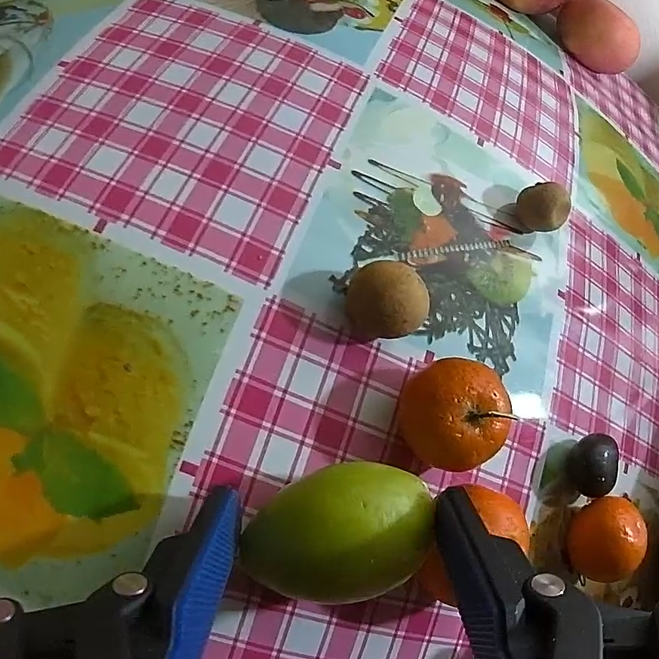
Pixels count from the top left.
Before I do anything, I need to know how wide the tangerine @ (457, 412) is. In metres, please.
0.035 metres.

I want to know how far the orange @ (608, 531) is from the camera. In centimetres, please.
14.8 centimetres.

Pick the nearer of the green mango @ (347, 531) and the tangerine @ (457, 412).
The green mango.

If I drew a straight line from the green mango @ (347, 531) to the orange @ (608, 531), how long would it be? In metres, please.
0.112 metres.

